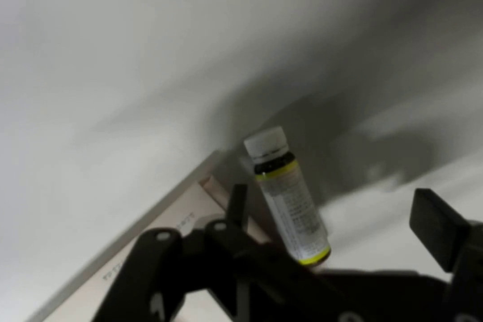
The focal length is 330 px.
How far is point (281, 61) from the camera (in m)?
0.180
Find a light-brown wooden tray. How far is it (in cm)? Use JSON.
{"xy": [115, 257], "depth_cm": 20.0}
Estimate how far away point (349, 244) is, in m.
0.204
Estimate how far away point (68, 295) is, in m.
0.209
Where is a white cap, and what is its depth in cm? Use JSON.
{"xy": [266, 144], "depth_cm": 16.5}
